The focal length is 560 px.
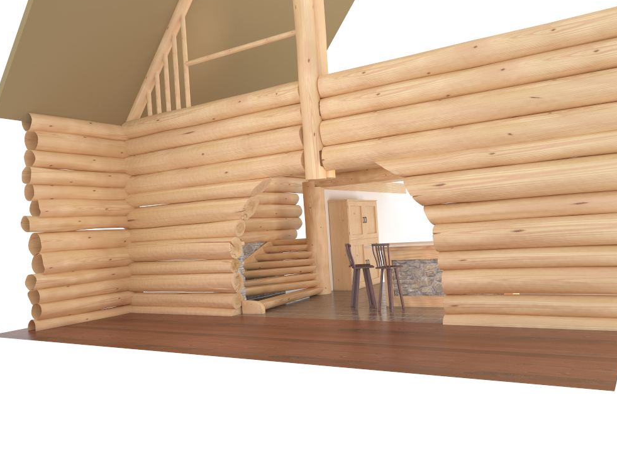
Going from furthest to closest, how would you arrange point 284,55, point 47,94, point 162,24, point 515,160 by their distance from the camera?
point 284,55, point 162,24, point 47,94, point 515,160

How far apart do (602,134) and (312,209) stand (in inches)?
299

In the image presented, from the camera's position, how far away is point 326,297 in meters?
13.5

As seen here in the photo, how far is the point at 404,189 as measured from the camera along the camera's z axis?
64.2 feet

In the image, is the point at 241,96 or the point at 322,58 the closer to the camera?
the point at 322,58

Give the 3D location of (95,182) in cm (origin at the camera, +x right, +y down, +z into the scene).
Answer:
(-470, -109, 1233)

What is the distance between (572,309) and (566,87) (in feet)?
10.5

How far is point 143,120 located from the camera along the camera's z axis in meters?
12.8

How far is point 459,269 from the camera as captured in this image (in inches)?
356

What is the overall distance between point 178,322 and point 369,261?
20.9ft

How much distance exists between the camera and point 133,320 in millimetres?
11759

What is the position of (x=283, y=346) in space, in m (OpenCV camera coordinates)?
(-0.36, 1.67, 8.09)

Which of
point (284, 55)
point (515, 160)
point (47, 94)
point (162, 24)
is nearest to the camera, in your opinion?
point (515, 160)

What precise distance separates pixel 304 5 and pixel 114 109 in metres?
5.19

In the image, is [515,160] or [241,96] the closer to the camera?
[515,160]

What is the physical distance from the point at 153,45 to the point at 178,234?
4233mm

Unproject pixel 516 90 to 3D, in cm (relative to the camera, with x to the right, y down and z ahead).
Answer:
(313, -212, 842)

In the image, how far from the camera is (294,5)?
34.0 ft

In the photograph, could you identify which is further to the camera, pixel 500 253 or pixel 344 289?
pixel 344 289

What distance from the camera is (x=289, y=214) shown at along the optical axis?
15554mm

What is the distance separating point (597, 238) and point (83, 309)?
9984 mm

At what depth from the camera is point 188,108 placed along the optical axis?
39.5 ft

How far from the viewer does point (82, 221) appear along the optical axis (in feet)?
39.8
